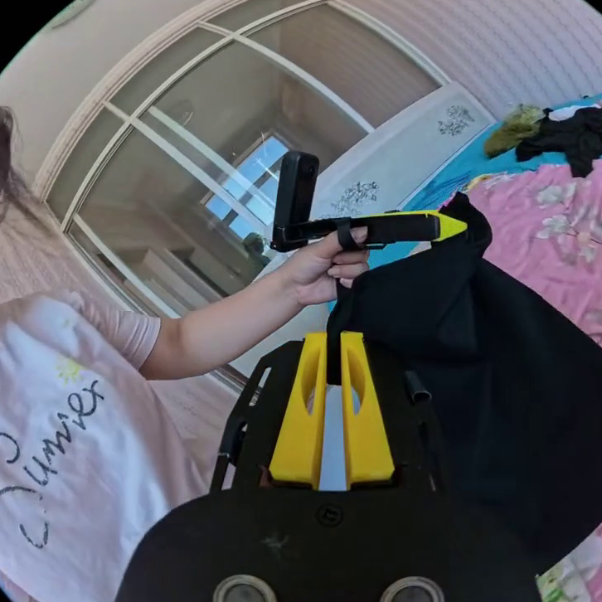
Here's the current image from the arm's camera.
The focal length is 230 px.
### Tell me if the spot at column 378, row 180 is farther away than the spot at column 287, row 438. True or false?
true

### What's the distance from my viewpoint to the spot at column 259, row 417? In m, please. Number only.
0.072

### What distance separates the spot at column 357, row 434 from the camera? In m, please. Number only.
0.062

